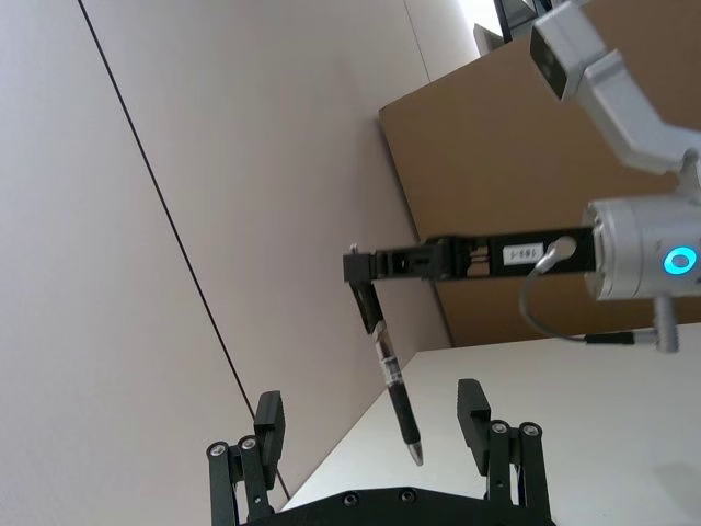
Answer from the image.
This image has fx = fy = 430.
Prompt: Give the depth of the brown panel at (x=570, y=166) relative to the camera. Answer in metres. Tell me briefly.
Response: Roughly 0.739 metres.

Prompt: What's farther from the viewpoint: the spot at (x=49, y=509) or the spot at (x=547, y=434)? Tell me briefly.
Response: The spot at (x=547, y=434) is the farther one.

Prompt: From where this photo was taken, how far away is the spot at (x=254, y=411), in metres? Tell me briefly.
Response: Looks like 0.566 metres.

